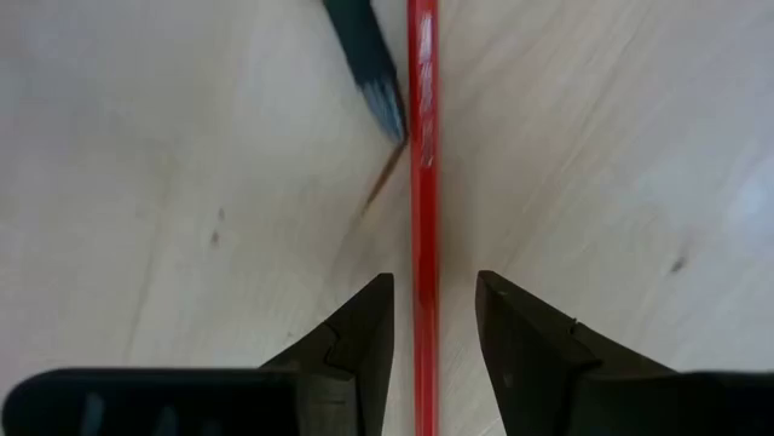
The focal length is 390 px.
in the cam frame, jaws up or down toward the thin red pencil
Go up to aim at the thin red pencil.
